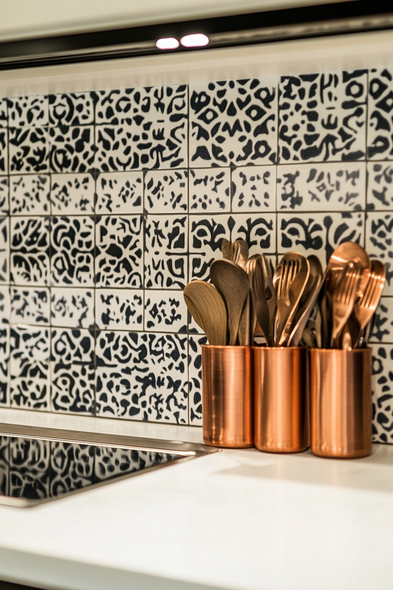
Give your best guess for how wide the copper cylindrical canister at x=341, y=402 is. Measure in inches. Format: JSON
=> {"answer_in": 3.0}
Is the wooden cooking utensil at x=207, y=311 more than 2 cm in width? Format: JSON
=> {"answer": true}
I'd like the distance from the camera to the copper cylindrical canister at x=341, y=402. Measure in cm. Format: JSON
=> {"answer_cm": 129.2}
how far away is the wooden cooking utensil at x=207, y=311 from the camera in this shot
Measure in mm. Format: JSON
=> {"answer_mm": 1382}
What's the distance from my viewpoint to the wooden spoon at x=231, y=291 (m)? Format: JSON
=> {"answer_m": 1.368}
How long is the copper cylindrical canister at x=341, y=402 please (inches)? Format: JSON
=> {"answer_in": 5.5}
